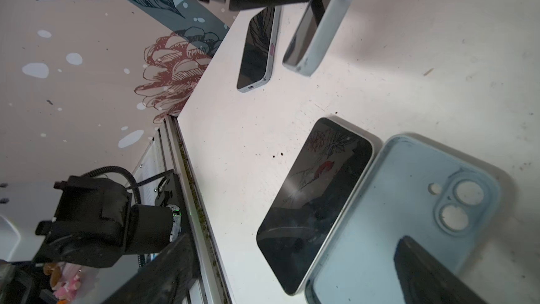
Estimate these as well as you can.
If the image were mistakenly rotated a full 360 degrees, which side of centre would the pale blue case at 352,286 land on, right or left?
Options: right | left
right
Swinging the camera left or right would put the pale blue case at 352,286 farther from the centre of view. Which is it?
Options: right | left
left
